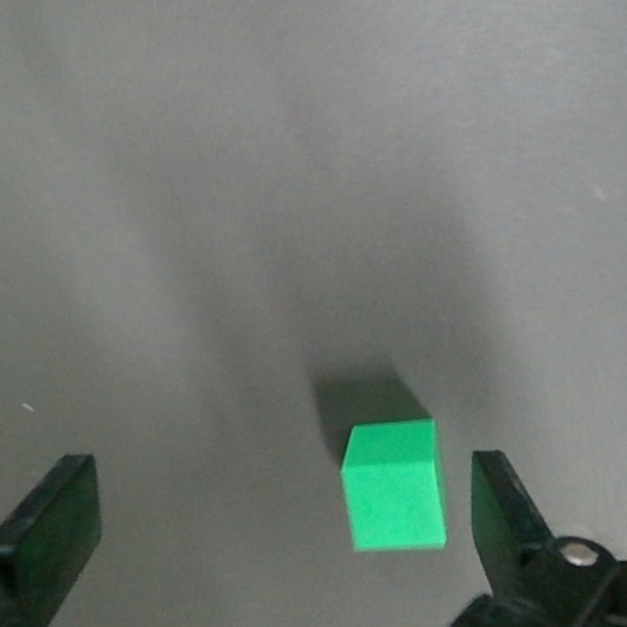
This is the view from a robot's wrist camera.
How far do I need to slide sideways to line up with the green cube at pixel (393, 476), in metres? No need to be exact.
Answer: About 0.03 metres right, I think.
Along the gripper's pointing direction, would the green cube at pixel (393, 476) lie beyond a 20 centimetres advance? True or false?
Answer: False
